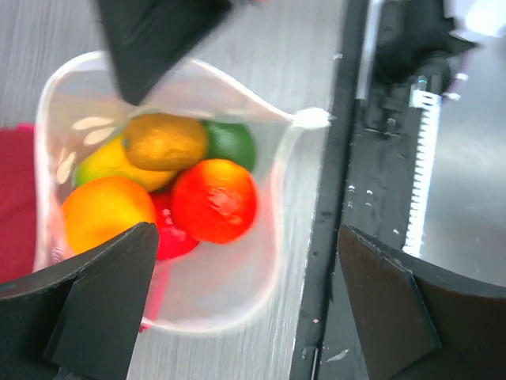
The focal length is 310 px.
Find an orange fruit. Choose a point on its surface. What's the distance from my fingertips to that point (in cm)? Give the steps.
Where the fingertips would meet: pixel (246, 229), depth ≈ 14.9 cm
Orange fruit: pixel (107, 210), depth ≈ 23.4 cm
Forward = object depth - fingertip depth = 23.4 - 14.9 = 8.5 cm
Right of the fingertips ≈ -10.7 cm
Down from the fingertips ≈ -0.4 cm
Total distance = √(forward² + right² + down²) = √(8.5² + (-10.7)² + (-0.4)²) = 13.7 cm
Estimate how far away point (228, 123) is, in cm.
28.0
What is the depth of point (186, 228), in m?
0.262
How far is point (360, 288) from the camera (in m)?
0.118
